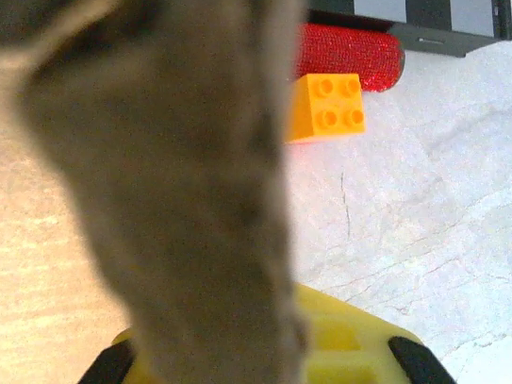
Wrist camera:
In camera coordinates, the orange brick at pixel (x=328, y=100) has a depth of 188 mm.
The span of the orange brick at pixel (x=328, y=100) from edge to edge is 36 mm.
